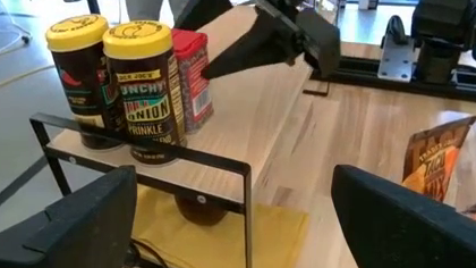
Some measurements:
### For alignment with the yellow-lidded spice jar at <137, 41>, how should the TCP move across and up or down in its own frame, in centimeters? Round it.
5 cm left, then 2 cm up

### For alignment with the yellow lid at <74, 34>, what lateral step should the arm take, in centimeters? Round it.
10 cm left

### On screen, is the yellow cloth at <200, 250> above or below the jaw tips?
Below

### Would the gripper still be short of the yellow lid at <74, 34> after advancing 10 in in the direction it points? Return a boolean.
False

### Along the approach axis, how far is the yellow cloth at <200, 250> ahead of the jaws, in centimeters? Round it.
Around 23 cm

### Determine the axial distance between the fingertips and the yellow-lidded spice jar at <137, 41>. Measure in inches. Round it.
Around 6 in

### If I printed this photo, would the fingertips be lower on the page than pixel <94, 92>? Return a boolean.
True

